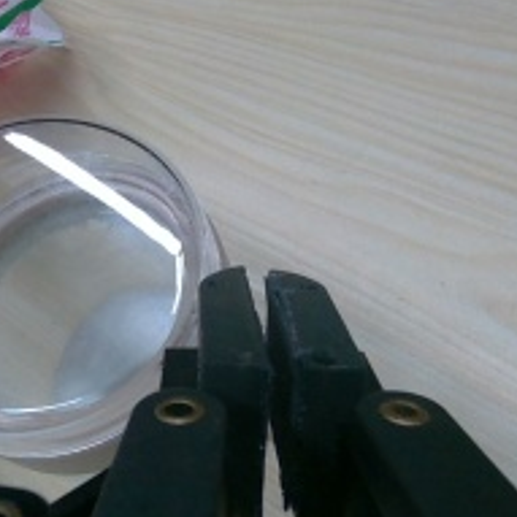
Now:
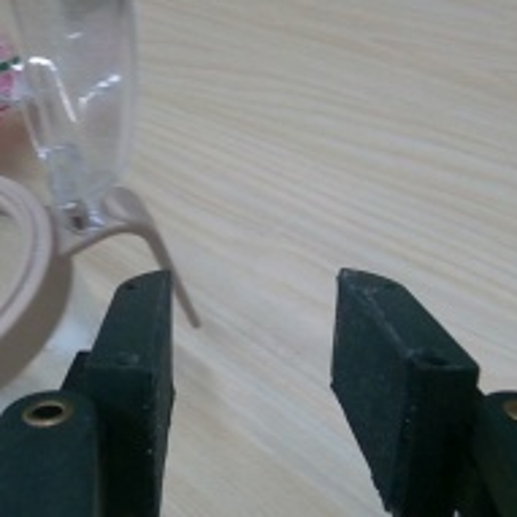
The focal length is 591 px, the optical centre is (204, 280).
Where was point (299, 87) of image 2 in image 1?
out of view
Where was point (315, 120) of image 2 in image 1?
[377, 35]
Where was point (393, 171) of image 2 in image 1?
[474, 88]
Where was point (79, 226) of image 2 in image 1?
moved
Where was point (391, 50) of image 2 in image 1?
out of view
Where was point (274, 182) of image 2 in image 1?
[344, 111]
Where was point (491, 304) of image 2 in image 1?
out of view
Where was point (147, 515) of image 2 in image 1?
on the gripper
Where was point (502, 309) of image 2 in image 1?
out of view
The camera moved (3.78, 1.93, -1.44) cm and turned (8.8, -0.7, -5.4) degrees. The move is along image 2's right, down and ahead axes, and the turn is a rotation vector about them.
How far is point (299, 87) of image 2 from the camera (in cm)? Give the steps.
Match in image 1: out of view, so can't triangulate
Estimated depth ~ 33.5 cm
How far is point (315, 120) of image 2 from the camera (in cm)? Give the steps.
Match in image 1: (377, 35)
Lens distortion: small
With the camera's turn undone = (377, 35) rotated by (-8.8, 0.7, 5.4) degrees = (394, 151)
Disparity in x = 394 - 315 = 79 px
Pixels from centre = 394 - 204 = 190 px
Depth = (focal length * move right - pixels from centre * move ahead) / disparity = (591 * 3.78 - 190 * (-1.44)) / 79 = (2233.98 - (-273.6)) / 79 = 2507.58 / 79 = 31.7 cm
